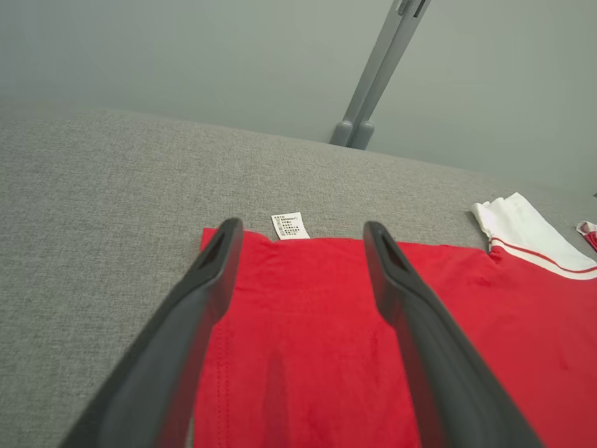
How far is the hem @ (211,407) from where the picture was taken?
14.4 cm.
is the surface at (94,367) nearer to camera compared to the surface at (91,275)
Yes.
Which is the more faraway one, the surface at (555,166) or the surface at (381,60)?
The surface at (555,166).
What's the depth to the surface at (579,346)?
23.6 cm.
